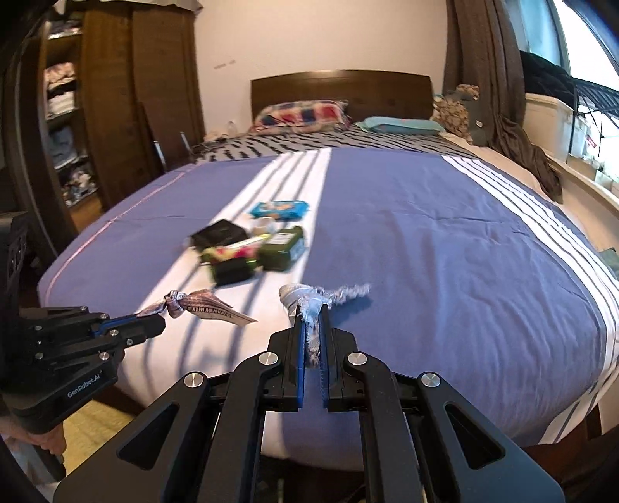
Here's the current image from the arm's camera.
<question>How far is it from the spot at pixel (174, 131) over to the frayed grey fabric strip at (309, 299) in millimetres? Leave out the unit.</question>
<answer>1987</answer>
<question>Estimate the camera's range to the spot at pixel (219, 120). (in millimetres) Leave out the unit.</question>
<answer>1864</answer>
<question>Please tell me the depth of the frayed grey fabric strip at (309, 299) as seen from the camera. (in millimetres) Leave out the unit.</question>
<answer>143</answer>
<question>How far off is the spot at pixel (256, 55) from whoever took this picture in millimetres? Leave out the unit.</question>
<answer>1487</answer>
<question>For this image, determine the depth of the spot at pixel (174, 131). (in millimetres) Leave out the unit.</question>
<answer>1496</answer>
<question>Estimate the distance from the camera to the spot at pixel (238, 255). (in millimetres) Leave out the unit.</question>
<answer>283</answer>
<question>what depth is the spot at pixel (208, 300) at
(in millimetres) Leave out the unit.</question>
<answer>142</answer>
